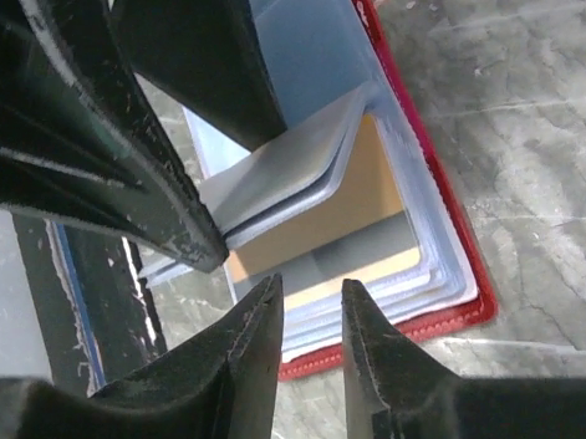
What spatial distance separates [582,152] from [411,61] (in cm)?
6.7

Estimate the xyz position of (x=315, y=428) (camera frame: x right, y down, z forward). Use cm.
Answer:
(1.0, 8.8, 22.7)

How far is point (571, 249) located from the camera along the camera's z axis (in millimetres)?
157

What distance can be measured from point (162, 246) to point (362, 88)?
0.08 m

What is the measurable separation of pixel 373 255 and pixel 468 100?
0.06 meters

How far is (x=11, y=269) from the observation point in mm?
399

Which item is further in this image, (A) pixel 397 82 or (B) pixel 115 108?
(A) pixel 397 82

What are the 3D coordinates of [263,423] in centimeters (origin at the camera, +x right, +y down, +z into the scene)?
(-0.6, 4.1, 10.9)

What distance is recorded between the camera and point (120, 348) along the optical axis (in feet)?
1.05

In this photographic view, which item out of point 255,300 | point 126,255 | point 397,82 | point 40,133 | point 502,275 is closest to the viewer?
point 255,300

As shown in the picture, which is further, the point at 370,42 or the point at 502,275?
the point at 370,42

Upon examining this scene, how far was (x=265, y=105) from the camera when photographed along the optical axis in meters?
0.20

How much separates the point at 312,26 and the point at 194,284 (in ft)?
0.46

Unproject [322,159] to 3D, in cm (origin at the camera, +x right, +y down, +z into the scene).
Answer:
(0.9, -1.7, 15.2)

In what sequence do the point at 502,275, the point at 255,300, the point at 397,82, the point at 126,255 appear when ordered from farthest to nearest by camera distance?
the point at 126,255 → the point at 397,82 → the point at 502,275 → the point at 255,300

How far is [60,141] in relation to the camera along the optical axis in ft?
0.48

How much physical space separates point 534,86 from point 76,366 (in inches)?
12.08

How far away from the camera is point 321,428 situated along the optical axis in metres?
0.23

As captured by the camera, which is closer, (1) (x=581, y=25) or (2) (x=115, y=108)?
(2) (x=115, y=108)

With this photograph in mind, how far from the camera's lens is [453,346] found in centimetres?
18.4

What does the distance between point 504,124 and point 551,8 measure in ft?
0.12

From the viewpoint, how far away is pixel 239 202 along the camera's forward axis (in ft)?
0.58

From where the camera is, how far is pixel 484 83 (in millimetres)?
172
